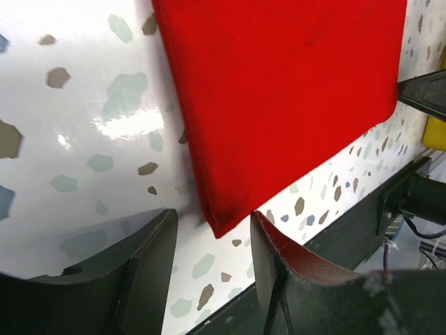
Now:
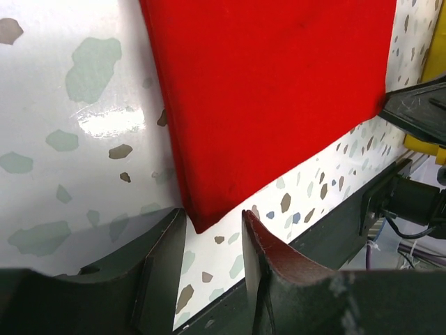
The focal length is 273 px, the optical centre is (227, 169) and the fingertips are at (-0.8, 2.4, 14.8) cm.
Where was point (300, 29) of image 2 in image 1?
[308, 46]
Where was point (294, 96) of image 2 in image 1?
[304, 108]
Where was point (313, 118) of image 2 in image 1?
[324, 127]
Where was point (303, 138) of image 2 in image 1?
[314, 146]
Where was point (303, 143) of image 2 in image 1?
[315, 151]
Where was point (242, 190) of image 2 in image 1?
[257, 196]
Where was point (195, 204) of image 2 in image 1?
[213, 211]
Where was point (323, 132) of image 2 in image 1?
[334, 138]
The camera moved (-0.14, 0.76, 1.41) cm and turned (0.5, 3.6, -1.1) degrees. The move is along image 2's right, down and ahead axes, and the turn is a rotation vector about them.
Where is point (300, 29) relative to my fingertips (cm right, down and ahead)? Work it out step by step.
In image 1: (308, 46)
Lens distortion: small
Corrected for the turn = (308, 46) rotated by (-0.5, -3.6, 1.1) degrees = (292, 52)
Disparity in y = 52 − 29 = 23 px
Pixels from centre = 52 − 169 = -117 px
Depth = (focal length × move down − pixels from centre × move ahead) ÷ disparity = (273 × 0.76 − (-117) × 1.41) ÷ 23 = (207.48 − (-164.97)) ÷ 23 = 372.45 ÷ 23 = 16.2 cm
Right of the camera = (x − centre x) × depth ÷ focal length = (300 − 227) × 16.2 ÷ 273 = 4.3 cm
Down from the camera = (y − centre y) × depth ÷ focal length = (29 − 169) × 16.2 ÷ 273 = -8.3 cm
Offset = (right, down, depth) − fingertips = (4.3, -8.3, 16.2) − (-0.8, 2.4, 14.8) = (5.1, -10.7, 1.4) cm
Between the fingers? no
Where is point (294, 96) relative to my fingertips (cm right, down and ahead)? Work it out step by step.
In image 1: (304, 108)
Lens distortion: small
Corrected for the turn = (304, 108) rotated by (-0.5, -3.6, 1.1) degrees = (287, 113)
Disparity in y = 113 − 96 = 17 px
Pixels from centre = 113 − 169 = -56 px
Depth = (focal length × move down − pixels from centre × move ahead) ÷ disparity = (273 × 0.76 − (-56) × 1.41) ÷ 17 = (207.48 − (-78.96)) ÷ 17 = 286.44 ÷ 17 = 16.8 cm
Right of the camera = (x − centre x) × depth ÷ focal length = (294 − 227) × 16.8 ÷ 273 = 4.1 cm
Down from the camera = (y − centre y) × depth ÷ focal length = (96 − 169) × 16.8 ÷ 273 = -4.5 cm
Offset = (right, down, depth) − fingertips = (4.1, -4.5, 16.8) − (-0.8, 2.4, 14.8) = (4.9, -6.9, 2.0) cm
Between the fingers? no
